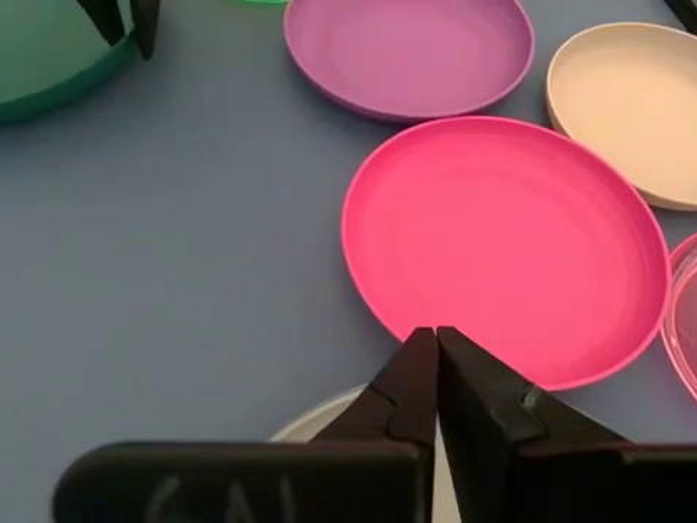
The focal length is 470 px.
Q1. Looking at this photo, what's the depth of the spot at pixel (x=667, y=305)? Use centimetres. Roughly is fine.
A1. 25

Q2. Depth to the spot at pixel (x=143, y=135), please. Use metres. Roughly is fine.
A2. 0.33

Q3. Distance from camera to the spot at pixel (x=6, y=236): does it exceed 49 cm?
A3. No

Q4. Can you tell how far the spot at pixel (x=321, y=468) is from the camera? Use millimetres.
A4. 35

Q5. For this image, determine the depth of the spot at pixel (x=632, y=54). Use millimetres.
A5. 376

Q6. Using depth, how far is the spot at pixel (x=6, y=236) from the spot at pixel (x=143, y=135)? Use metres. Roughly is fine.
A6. 0.10

